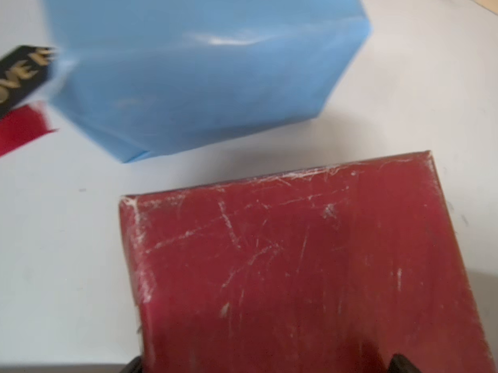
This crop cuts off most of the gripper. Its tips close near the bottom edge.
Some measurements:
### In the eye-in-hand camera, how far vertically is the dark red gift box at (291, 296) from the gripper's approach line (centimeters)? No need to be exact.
up: 3 cm

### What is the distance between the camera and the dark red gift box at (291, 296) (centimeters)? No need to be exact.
approx. 9 cm

